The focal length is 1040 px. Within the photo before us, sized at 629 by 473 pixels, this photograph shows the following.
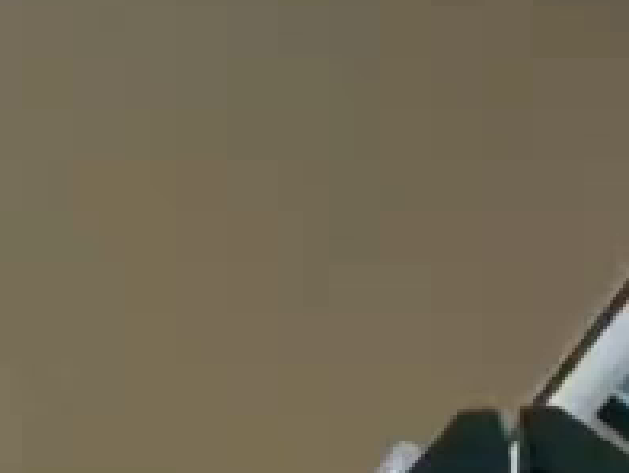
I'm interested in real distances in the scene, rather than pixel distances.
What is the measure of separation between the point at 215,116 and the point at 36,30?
66 mm

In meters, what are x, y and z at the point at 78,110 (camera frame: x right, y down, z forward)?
(-0.067, -0.036, 0.306)

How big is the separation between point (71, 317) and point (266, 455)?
0.074 m

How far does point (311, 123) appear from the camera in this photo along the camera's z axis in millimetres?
273

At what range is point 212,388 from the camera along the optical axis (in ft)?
0.956

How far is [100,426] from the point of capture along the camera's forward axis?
1.015 feet

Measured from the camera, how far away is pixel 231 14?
282 millimetres

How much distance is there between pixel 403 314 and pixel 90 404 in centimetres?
10.5

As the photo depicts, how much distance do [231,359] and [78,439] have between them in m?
0.061

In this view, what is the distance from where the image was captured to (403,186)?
0.263m

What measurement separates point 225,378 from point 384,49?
10.0 cm

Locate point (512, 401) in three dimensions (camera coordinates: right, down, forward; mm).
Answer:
(49, 41, 251)

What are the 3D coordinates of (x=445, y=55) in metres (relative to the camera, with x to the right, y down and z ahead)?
(0.033, -0.045, 0.257)

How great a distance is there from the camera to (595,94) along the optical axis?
0.242 m

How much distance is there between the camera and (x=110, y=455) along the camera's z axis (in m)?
0.309

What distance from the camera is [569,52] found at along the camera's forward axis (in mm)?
244

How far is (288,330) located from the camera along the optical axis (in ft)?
0.916

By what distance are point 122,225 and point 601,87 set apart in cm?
14.0
